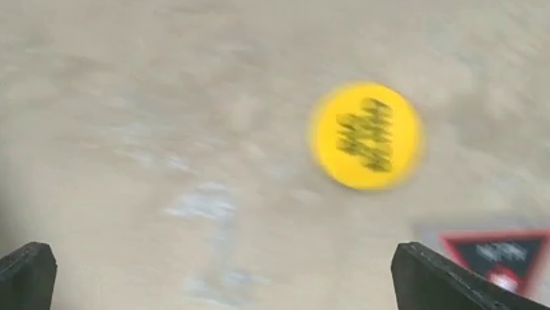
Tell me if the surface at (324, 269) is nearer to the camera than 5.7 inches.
No
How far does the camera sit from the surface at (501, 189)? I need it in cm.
Approximately 27.7 centimetres
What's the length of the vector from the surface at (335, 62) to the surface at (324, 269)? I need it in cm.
Approximately 9.8 centimetres
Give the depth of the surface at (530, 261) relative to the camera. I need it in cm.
Approximately 26.4 centimetres
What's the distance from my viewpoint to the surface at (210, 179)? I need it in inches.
Approximately 10.7 inches
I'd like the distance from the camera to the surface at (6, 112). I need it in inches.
Approximately 10.7 inches
